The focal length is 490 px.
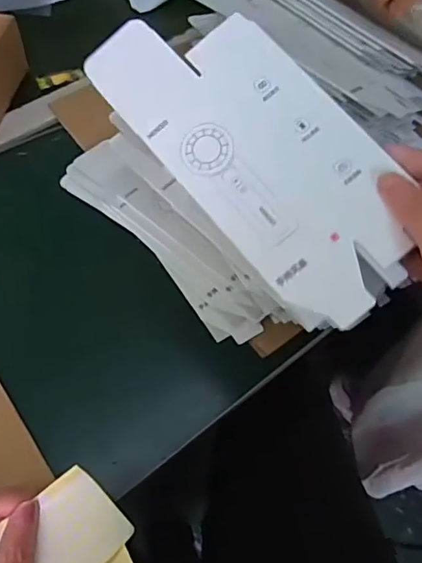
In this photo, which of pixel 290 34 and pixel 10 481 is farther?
pixel 290 34

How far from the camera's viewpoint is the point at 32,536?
1.062 ft

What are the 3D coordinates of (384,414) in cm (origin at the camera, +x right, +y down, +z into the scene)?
(32.3, 24.9, 94.9)

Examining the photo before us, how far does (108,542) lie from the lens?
333 mm

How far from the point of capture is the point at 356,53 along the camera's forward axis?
54.6 centimetres

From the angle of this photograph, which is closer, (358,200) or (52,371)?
(358,200)

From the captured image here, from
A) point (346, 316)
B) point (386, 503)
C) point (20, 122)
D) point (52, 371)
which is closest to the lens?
point (346, 316)

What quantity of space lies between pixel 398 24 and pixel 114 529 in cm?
61.6

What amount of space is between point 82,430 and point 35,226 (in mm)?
232

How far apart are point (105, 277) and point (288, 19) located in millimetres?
365

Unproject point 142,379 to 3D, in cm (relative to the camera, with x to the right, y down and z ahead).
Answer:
(-8.2, 11.7, 58.3)

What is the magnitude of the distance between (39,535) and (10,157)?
408 mm

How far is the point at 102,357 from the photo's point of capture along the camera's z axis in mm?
568

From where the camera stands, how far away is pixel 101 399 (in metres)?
0.56

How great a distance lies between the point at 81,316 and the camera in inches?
22.10

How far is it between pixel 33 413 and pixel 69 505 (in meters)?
0.20

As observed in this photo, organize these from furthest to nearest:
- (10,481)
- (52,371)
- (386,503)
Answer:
(386,503)
(52,371)
(10,481)

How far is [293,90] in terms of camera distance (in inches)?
14.06

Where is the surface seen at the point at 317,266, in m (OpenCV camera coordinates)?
(0.072, -0.010, 0.340)

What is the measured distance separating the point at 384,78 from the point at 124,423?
0.47 m

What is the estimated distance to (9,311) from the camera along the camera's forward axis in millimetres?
515

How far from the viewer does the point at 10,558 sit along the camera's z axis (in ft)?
1.00

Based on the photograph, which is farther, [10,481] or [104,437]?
[104,437]
